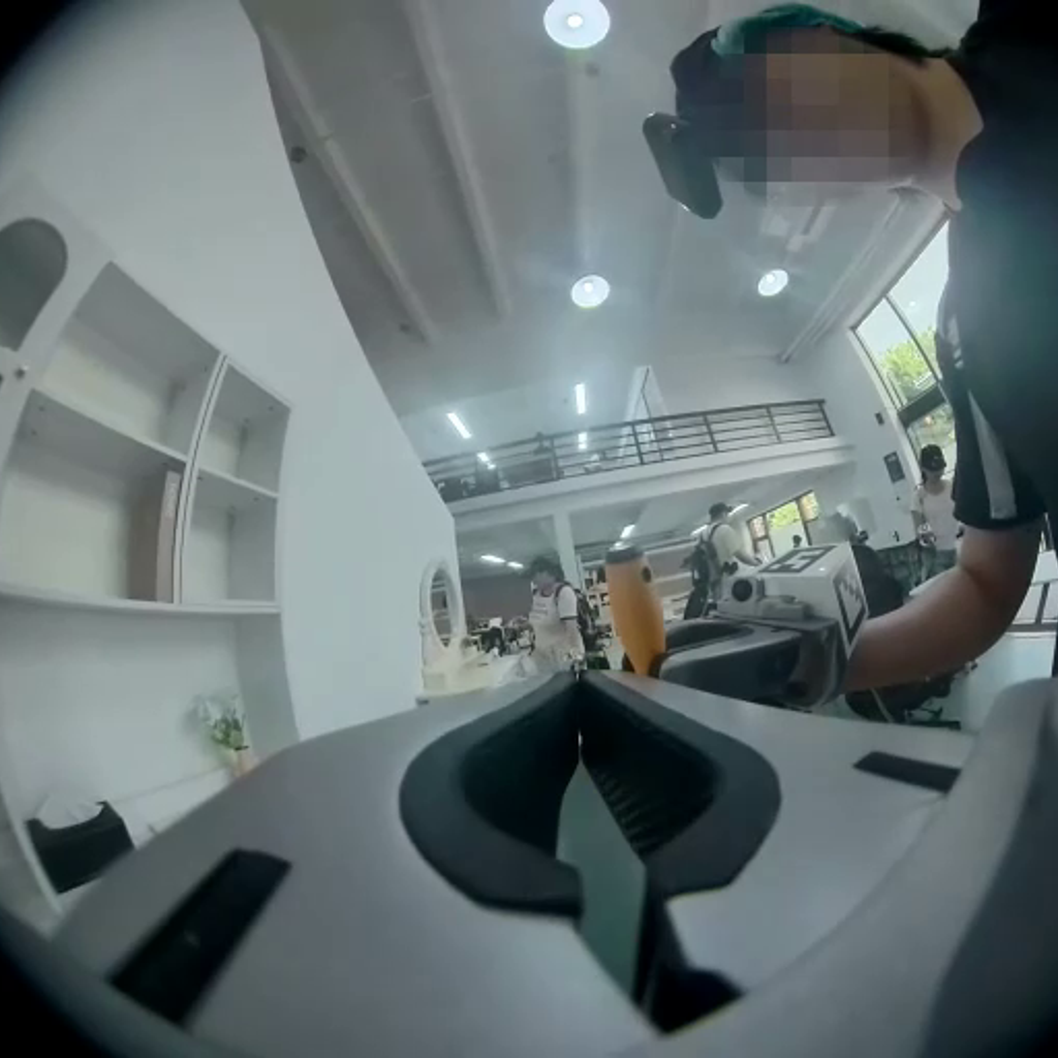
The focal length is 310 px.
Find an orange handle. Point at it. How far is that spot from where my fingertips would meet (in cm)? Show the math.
Where the fingertips would meet: pixel (588, 666), depth ≈ 11.0 cm
Orange handle: pixel (631, 610), depth ≈ 15.9 cm
Ahead = object depth − fingertip depth = 15.9 − 11.0 = 4.9 cm
Right of the fingertips ≈ 2.6 cm
Down from the fingertips ≈ -0.7 cm
Total distance = √(ahead² + right² + down²) = √(4.9² + 2.6² + (-0.7)²) = 5.6 cm
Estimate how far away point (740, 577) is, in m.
0.236
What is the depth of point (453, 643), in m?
2.354
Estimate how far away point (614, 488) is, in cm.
477.6
